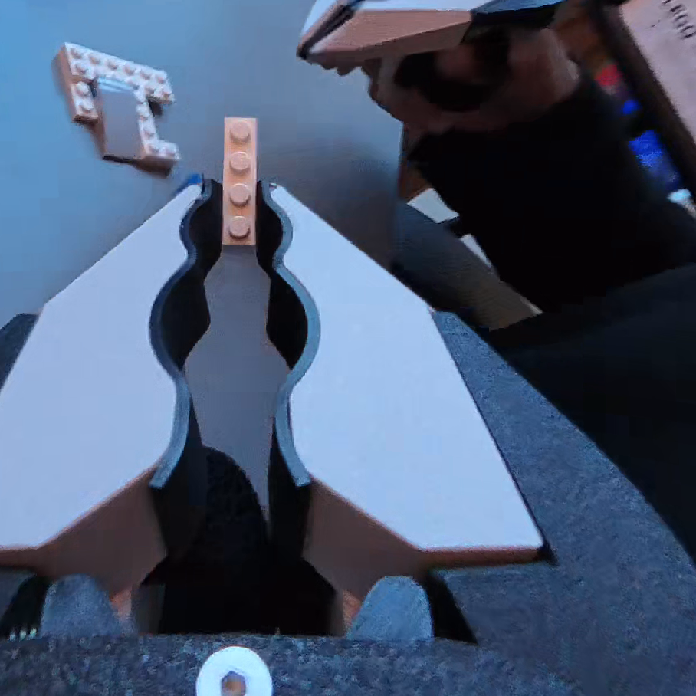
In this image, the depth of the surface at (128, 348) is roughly 8.6 cm.
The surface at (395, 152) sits 40.1 cm from the camera.
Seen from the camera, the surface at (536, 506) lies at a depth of 7.6 cm.
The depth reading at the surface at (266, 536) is 18.8 cm.
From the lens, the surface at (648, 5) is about 59.8 cm away.
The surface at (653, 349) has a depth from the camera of 29.2 cm.
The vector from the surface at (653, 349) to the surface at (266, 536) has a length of 19.2 cm.
